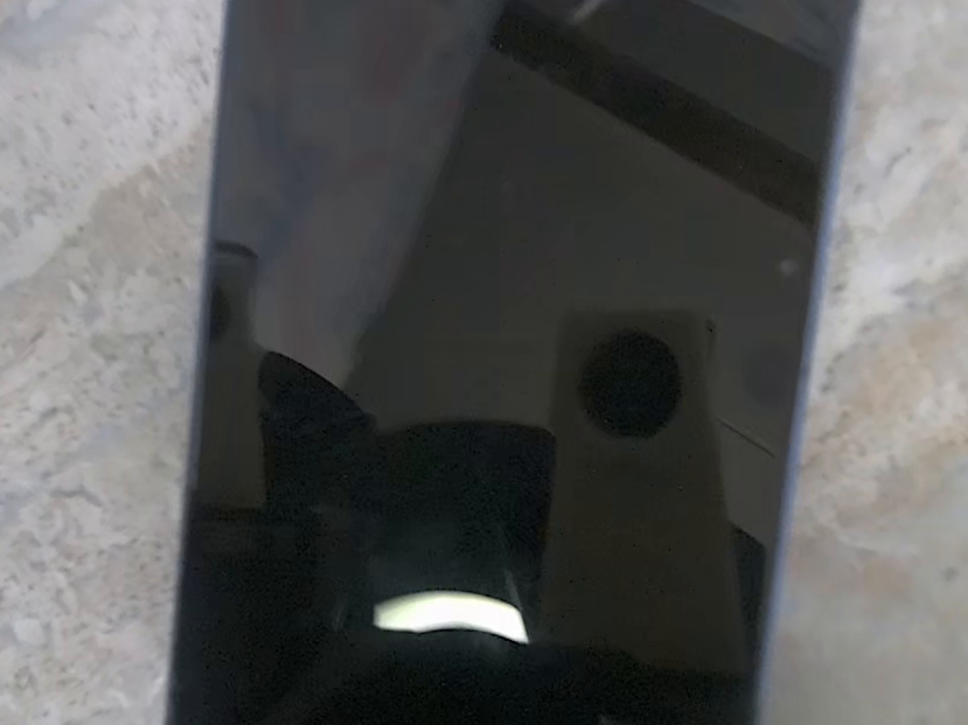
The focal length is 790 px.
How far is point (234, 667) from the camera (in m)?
0.096
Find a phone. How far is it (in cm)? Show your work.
Location: (540, 34)
Endpoints: (191, 457), (787, 507)
Size in the image = √((787 − 191)² + (507 − 457)²) = 598 px
Actual size ≈ 6.9 cm
Distance from the camera = focal length × actual size ÷ size in the image = 790 × 6.9 ÷ 598 = 9.1 cm
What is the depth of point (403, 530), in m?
0.092
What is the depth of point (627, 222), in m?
0.087
